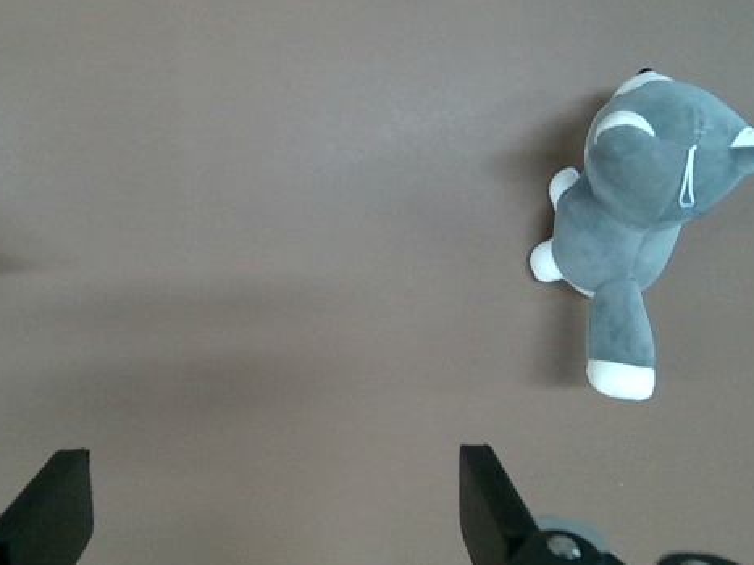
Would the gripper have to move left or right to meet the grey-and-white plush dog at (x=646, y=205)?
right
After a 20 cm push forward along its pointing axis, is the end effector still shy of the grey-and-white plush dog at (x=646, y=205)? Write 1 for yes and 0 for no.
1
